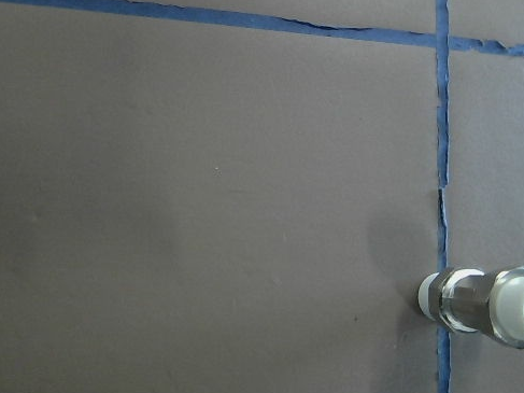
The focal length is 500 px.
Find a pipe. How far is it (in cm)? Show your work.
Pixel: (521, 307)
Edge pixels: (498, 270), (498, 340)
Size in pixels = 340 - 270 = 70 px
True size: about 3.6 cm
Depth = focal length * true size / size in pixels = 500 * 3.6 / 70 = 25.7 cm
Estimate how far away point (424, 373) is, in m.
0.330
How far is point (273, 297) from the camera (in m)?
0.318
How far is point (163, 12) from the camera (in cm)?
32.3
